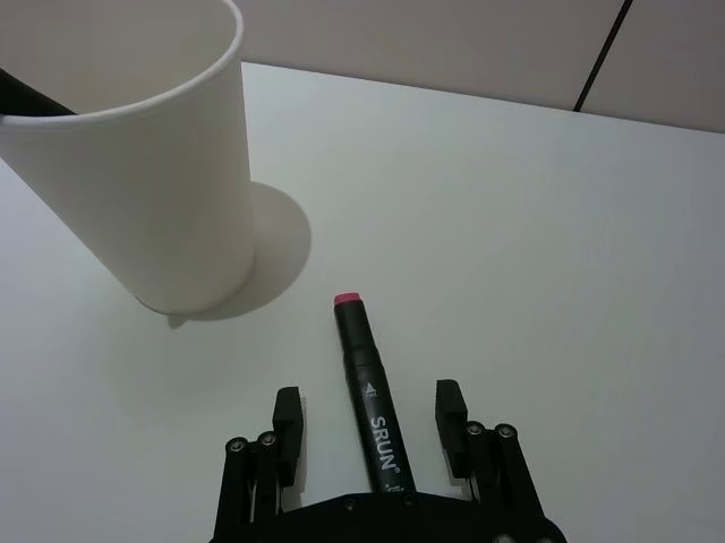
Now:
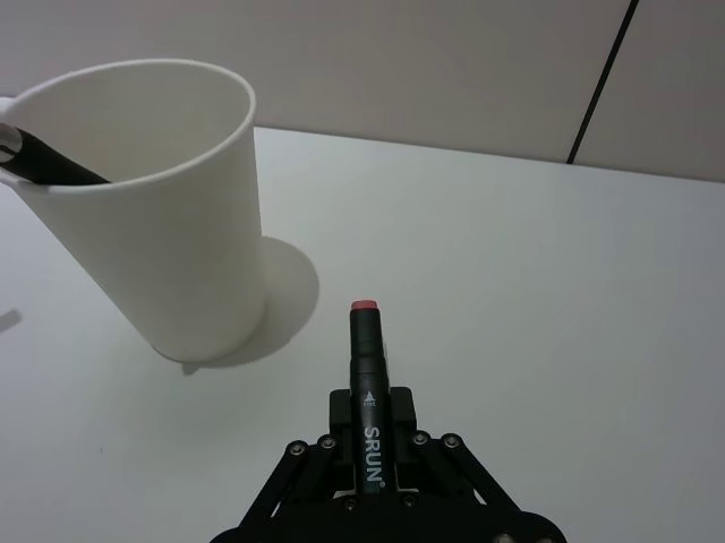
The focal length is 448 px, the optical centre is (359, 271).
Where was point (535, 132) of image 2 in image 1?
[545, 77]
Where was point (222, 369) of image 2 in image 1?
[209, 322]
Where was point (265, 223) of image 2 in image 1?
[254, 168]
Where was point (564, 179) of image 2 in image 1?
[573, 130]
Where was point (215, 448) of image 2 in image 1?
[203, 403]
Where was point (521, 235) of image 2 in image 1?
[525, 188]
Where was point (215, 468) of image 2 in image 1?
[203, 424]
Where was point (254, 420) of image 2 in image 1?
[243, 375]
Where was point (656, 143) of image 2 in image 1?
[673, 92]
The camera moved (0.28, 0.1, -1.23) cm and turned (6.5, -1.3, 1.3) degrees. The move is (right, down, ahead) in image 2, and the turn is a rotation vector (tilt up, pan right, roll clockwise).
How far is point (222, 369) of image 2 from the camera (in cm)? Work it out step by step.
Match in image 1: (209, 322)
Lens distortion: small
Corrected for the turn = (209, 322) rotated by (-6.5, 1.3, -1.3) degrees = (219, 377)
Parallax in y = 377 - 369 = 8 px, too small to triangulate
Estimated depth: about 22.0 cm
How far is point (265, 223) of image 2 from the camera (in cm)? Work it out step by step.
Match in image 1: (254, 168)
Lens distortion: small
Corrected for the turn = (254, 168) rotated by (-6.5, 1.3, -1.3) degrees = (265, 223)
Parallax in x = 265 - 265 = 0 px, too small to triangulate
Estimated depth: about 29.2 cm
